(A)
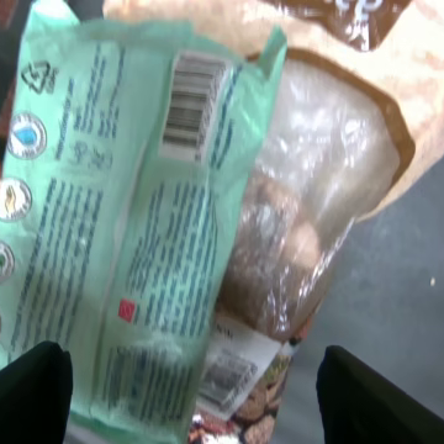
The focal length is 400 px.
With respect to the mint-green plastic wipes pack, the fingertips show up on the right side of the frame.
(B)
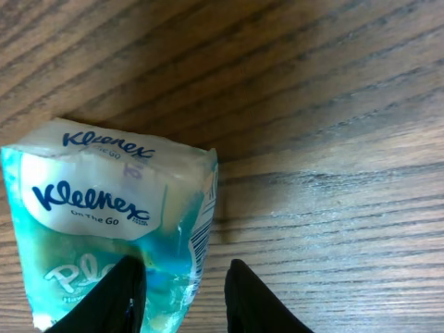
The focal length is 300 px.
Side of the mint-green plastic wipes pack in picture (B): left.
